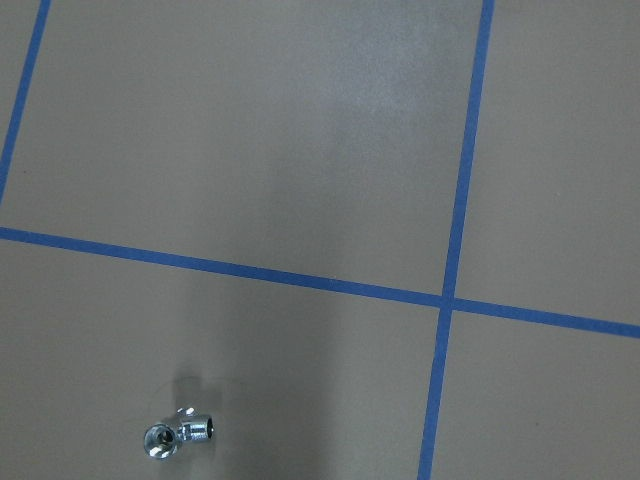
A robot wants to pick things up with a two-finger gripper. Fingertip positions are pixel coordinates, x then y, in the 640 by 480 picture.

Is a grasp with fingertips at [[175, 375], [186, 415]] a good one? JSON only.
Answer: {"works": false, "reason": "finger_hits_object"}

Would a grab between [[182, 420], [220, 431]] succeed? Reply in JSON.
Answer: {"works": false, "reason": "finger_hits_object"}

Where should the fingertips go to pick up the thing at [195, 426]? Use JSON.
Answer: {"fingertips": [[184, 398], [188, 458]]}

